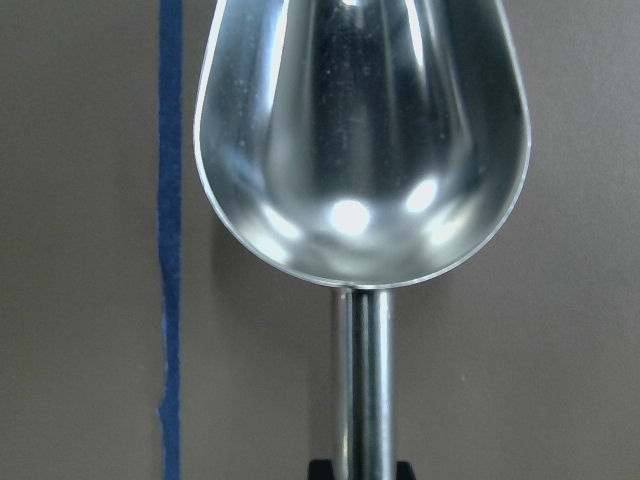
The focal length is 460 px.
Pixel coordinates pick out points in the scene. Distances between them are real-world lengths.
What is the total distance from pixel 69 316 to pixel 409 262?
0.479ft

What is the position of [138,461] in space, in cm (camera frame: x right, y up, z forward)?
(-7.6, -9.3, 19.3)

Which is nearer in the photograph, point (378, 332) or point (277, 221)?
point (378, 332)

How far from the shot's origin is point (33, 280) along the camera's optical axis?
0.629 feet

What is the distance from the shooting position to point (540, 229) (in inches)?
7.58

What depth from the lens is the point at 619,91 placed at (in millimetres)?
192

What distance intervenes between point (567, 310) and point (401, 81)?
0.396 ft

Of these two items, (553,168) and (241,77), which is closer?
(241,77)

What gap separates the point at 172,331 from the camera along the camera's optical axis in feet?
0.63

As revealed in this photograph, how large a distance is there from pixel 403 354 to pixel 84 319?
13.3 cm

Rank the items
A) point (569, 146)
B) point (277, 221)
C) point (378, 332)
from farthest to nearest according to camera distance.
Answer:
point (569, 146)
point (277, 221)
point (378, 332)

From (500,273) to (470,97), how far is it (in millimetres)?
82

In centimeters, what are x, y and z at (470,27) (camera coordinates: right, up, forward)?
(4.7, 6.6, 14.5)

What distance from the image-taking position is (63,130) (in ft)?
0.63

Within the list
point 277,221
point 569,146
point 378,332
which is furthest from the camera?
point 569,146

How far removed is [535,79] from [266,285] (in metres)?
0.14

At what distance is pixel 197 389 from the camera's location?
0.631 ft

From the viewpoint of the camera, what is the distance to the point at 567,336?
0.634ft

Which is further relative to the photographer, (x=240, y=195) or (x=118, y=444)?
(x=118, y=444)

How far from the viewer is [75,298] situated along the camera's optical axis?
192mm

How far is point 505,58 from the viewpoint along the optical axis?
5.57 inches

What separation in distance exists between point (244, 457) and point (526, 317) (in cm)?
13.1

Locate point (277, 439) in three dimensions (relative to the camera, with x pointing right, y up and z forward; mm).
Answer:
(-18, -84, 193)
